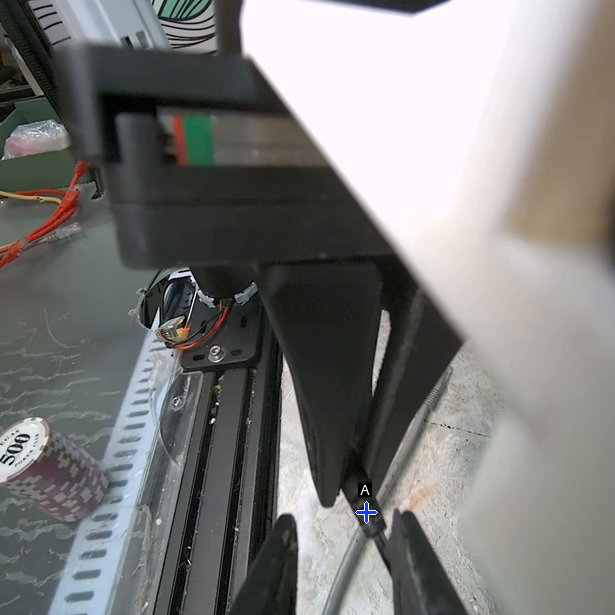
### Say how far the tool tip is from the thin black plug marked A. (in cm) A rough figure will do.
Approximately 1 cm

